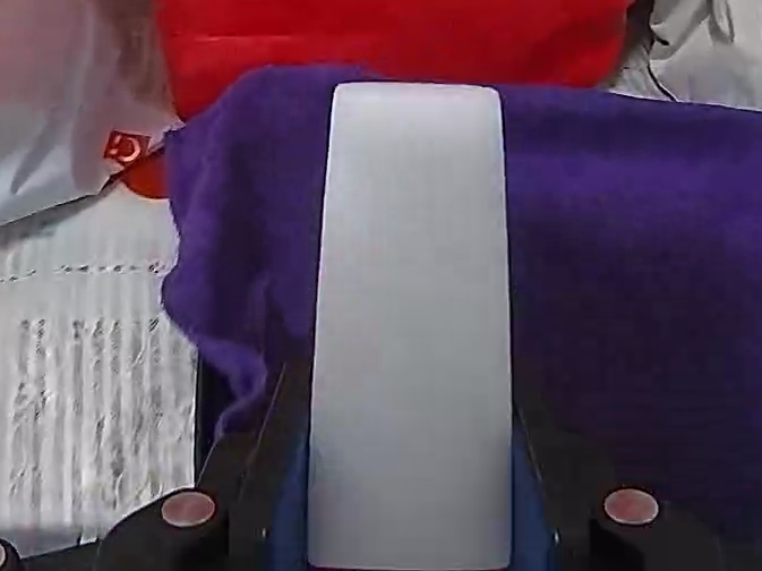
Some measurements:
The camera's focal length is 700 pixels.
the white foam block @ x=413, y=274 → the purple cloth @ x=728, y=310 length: 23.7 centimeters
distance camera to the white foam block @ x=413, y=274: 10.9 centimeters
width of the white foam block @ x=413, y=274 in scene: 3.0 centimeters
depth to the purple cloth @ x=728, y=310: 29.1 centimeters
